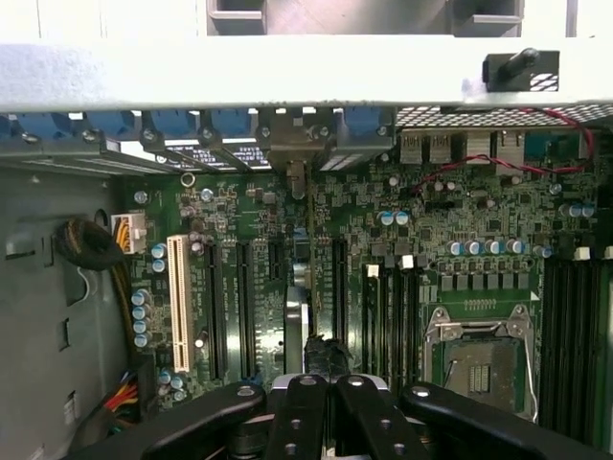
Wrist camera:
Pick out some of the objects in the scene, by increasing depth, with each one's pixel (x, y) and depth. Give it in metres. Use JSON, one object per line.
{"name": "black cable bundle", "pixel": [84, 243], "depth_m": 0.181}
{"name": "white PCI slot", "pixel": [182, 322], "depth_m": 0.234}
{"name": "blue silver capacitor", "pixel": [159, 251], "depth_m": 0.235}
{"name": "blue silver capacitor", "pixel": [158, 265], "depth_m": 0.236}
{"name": "blue silver capacitor", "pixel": [142, 296], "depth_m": 0.236}
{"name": "blue silver capacitor", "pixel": [140, 327], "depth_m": 0.237}
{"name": "blue silver capacitor", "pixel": [139, 312], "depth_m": 0.237}
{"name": "blue silver capacitor", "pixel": [141, 340], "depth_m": 0.238}
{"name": "blue silver capacitor", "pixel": [401, 217], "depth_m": 0.238}
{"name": "blue silver capacitor", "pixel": [386, 218], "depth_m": 0.239}
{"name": "black RAM slot", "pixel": [275, 247], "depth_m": 0.240}
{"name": "blue silver capacitor", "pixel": [574, 210], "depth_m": 0.242}
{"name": "blue silver capacitor", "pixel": [164, 378], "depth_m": 0.242}
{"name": "black RAM slot", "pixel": [340, 270], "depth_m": 0.244}
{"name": "blue silver capacitor", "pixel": [588, 210], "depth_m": 0.244}
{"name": "black RAM slot", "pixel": [214, 295], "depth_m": 0.245}
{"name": "black RAM slot", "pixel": [245, 280], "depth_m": 0.245}
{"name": "blue silver capacitor", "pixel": [543, 251], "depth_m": 0.245}
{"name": "green computer motherboard", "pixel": [443, 283], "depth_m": 0.248}

